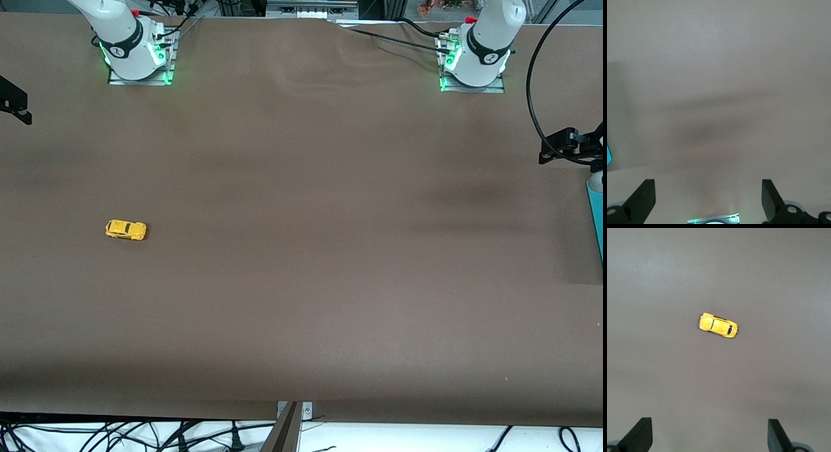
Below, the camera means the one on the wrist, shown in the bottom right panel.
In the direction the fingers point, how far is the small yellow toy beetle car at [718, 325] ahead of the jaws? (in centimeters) 38.3 centimeters
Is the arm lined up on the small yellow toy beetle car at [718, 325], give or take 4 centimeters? no
